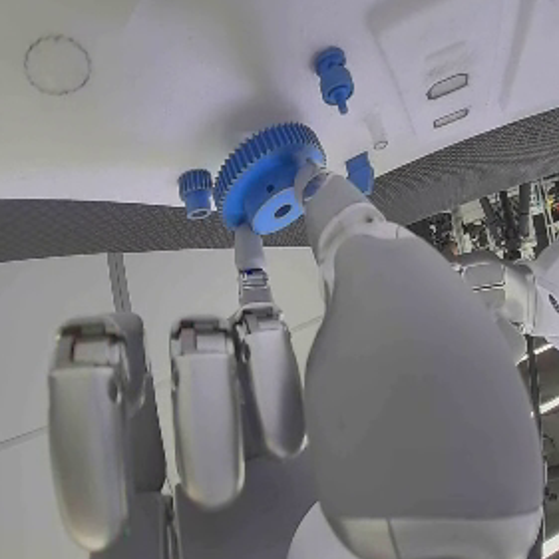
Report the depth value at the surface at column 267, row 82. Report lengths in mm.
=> 111 mm.
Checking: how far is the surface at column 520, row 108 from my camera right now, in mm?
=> The camera is 141 mm from the surface at column 520, row 108.
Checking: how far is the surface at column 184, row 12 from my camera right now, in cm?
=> 6.8 cm.
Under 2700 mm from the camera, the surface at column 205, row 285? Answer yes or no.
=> yes
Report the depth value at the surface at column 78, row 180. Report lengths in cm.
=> It's roughly 13.0 cm from the lens.
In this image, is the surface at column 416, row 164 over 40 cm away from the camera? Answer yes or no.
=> no
